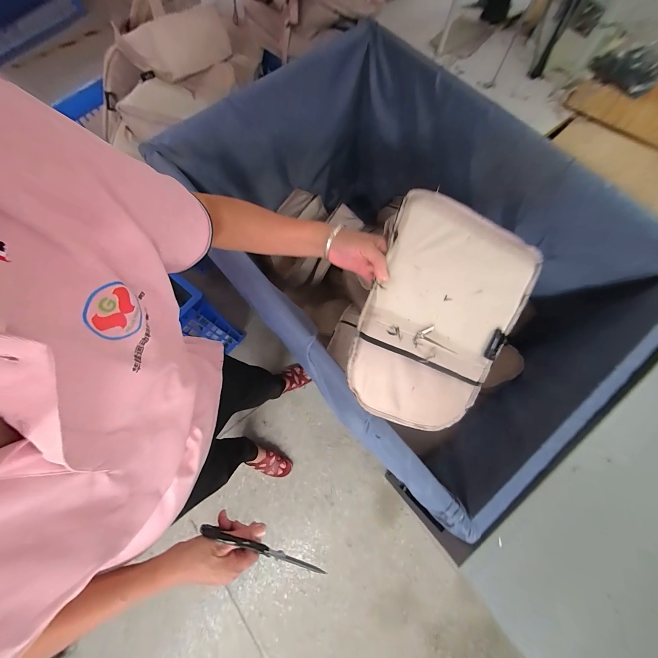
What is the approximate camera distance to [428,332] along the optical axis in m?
0.454

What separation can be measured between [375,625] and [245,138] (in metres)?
1.736

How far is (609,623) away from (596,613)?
0.016 metres

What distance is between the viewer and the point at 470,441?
0.811 metres

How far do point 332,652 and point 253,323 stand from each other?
128.1cm

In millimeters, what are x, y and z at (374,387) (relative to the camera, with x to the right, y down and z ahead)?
(78, 99, 472)

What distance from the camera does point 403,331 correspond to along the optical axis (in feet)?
1.442

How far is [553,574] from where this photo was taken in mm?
491

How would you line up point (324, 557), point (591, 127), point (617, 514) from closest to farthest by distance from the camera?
point (617, 514), point (591, 127), point (324, 557)

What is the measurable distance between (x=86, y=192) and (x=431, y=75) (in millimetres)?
1024

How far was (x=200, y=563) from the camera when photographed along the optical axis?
354mm

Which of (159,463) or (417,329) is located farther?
(417,329)

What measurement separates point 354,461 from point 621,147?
1.318 meters

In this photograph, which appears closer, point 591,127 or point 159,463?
point 159,463

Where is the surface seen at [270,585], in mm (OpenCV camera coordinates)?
(-214, 942, 1013)

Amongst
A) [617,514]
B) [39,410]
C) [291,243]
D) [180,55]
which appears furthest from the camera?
[180,55]

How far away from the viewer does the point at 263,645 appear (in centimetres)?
98.2

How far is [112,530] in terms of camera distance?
23.5cm

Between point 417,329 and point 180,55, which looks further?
point 180,55

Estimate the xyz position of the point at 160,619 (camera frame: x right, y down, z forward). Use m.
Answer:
(-0.631, 1.084, 1.033)

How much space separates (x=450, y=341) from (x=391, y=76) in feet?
3.158

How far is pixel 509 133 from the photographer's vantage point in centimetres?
76.0

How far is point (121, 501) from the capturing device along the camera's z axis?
0.796 ft
